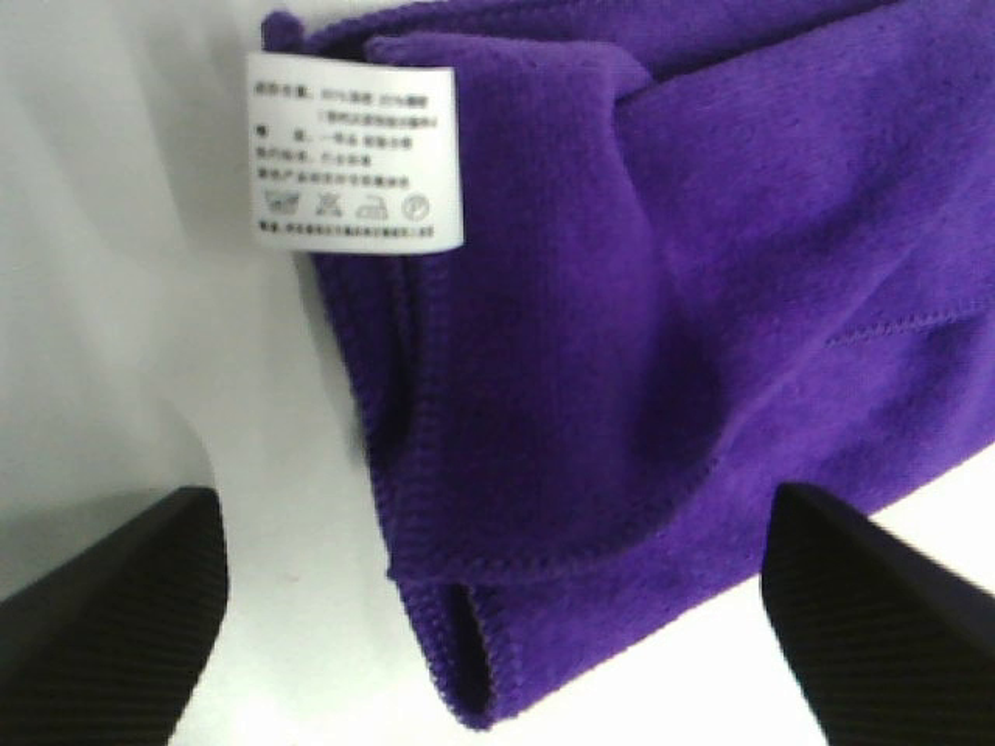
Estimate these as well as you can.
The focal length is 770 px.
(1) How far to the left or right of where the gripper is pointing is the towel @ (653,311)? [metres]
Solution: 0.030 m to the right
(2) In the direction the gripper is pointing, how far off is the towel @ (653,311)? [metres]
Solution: ~0.032 m
